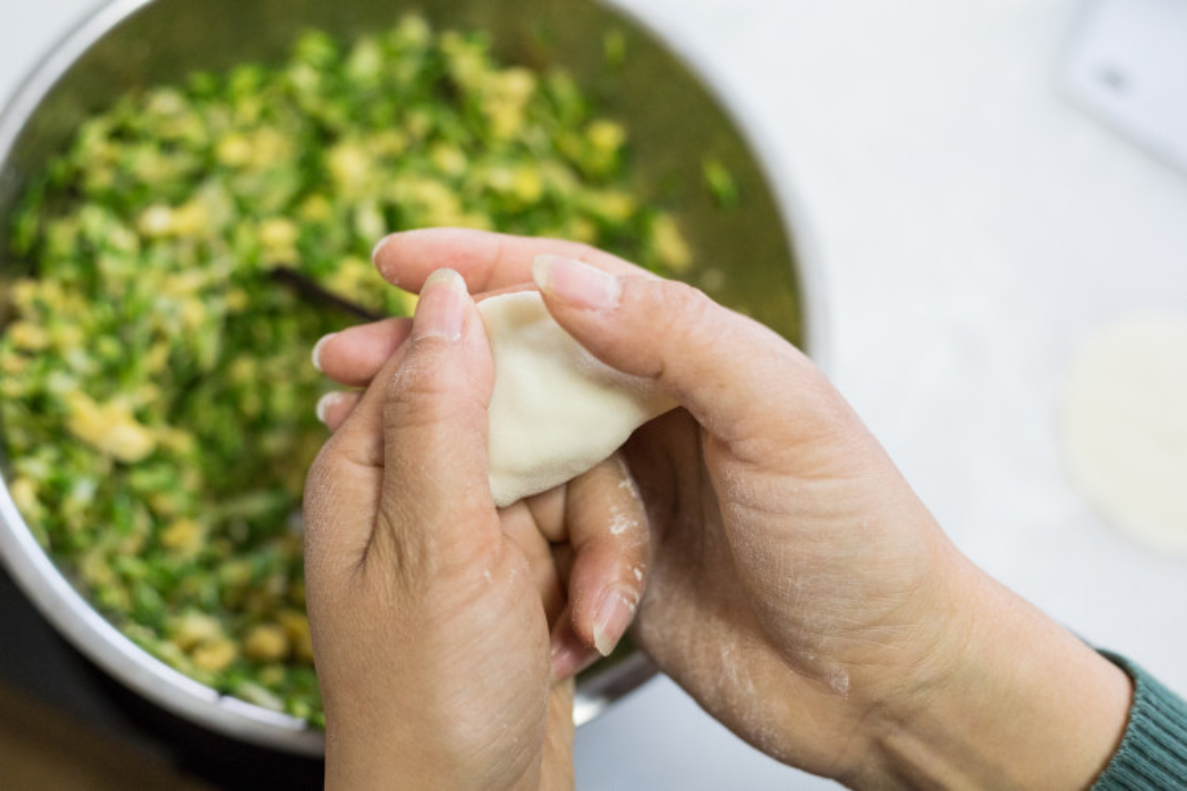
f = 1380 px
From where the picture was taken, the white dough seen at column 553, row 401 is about 30.2 cm away.
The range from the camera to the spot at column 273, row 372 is 43.1 cm.
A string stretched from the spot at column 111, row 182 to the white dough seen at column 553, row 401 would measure 19.4 cm.
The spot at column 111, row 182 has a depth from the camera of 42.1 cm.
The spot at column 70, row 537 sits 37.7 cm from the camera.
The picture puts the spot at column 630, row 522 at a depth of 33.2 cm.
